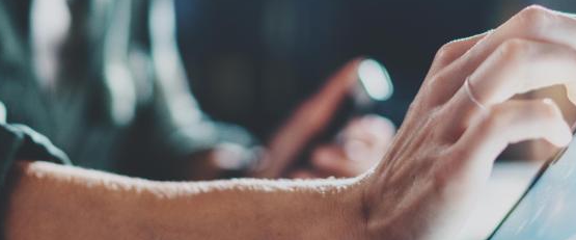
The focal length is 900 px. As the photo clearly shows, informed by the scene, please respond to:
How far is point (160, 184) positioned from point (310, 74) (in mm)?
2559

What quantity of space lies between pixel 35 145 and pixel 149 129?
0.85m

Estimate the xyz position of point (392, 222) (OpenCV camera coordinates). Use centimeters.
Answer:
(7, 7, 60)

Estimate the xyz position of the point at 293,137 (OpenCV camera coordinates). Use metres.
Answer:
(0.01, 0.02, 1.14)

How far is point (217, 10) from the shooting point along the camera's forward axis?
3.26m

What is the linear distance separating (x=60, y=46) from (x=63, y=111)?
3.5 inches

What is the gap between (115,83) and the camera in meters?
1.38

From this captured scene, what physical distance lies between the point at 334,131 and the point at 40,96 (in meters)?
0.38

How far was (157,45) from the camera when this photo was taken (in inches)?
63.9

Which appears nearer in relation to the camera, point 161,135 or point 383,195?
point 383,195

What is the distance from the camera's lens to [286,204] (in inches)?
25.5

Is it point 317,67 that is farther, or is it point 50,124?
point 317,67

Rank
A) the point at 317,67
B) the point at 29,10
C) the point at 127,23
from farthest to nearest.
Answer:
the point at 317,67
the point at 127,23
the point at 29,10

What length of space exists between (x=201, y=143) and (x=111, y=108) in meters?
0.22

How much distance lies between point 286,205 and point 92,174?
0.52 feet

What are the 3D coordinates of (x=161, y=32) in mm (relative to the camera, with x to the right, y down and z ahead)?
(-230, -159, 1646)

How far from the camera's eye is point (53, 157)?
709 mm

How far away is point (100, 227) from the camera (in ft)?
2.16

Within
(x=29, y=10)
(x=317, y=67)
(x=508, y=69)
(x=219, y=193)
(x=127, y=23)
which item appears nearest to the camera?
(x=508, y=69)

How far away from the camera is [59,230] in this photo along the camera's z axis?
2.17ft

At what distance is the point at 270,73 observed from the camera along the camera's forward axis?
128 inches

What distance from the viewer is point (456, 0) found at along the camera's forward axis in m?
3.27

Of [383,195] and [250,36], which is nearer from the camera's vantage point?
[383,195]
